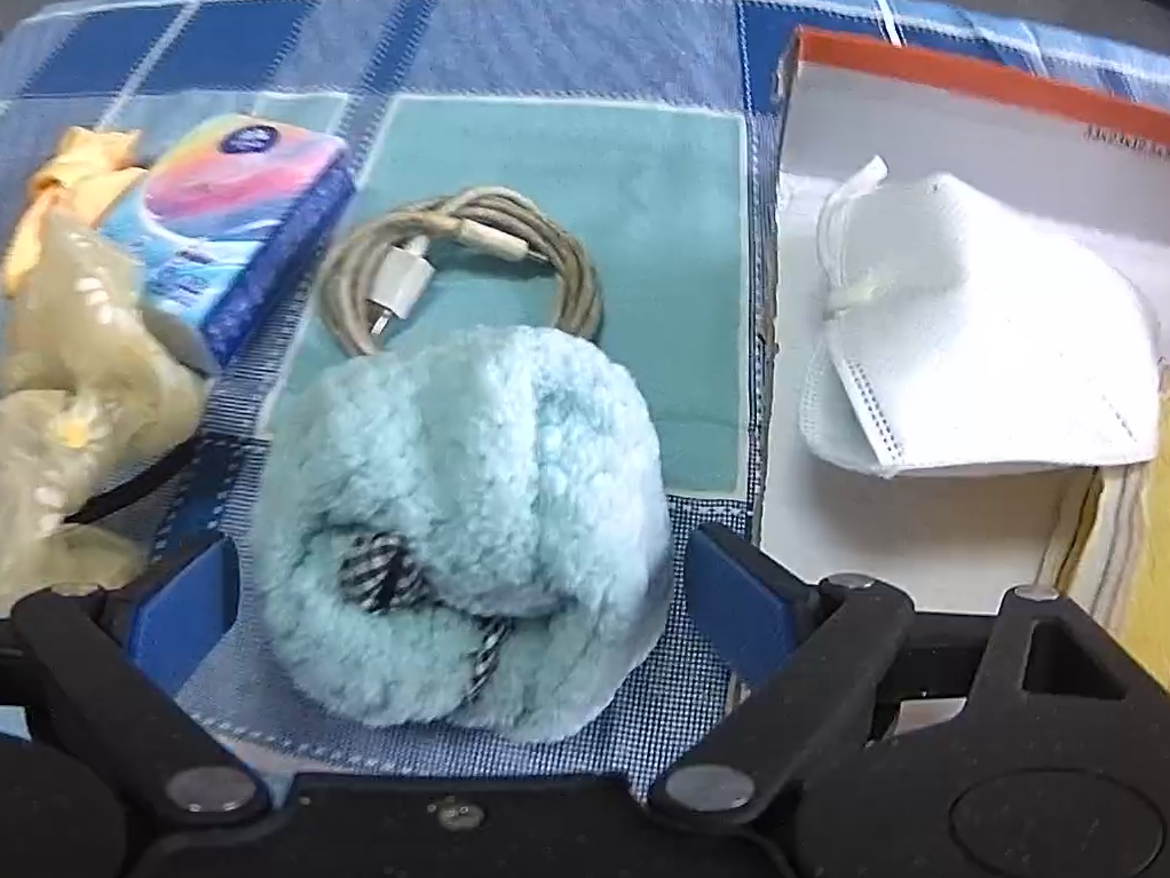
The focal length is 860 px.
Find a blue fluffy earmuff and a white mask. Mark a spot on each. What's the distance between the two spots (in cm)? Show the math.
Blue fluffy earmuff: pixel (467, 520), depth ≈ 12.0 cm
White mask: pixel (982, 325), depth ≈ 13.2 cm
Offset across the image ≈ 9.6 cm
Depth offset = 13.2 − 12.0 = 1.2 cm
Distance = √(offset across the image² + depth offset²) = √(9.6² + 1.2²) = 9.7 cm
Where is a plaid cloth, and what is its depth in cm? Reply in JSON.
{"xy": [547, 50], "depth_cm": 28.3}
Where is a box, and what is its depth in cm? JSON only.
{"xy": [1062, 108], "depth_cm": 18.2}
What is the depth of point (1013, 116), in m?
0.189
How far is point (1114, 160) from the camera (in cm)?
18.5
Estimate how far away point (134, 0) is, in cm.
35.6
